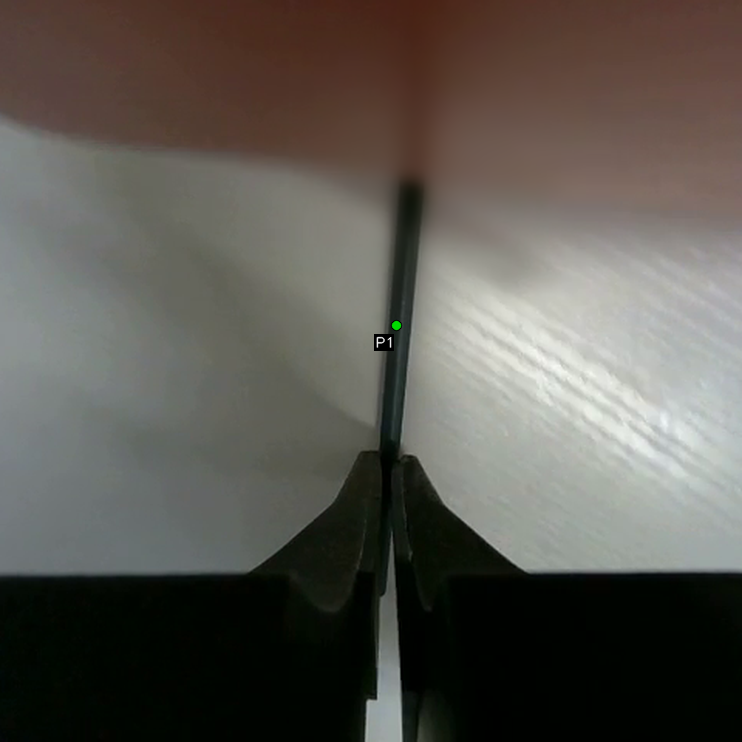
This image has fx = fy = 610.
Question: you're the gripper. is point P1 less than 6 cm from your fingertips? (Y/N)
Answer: Y

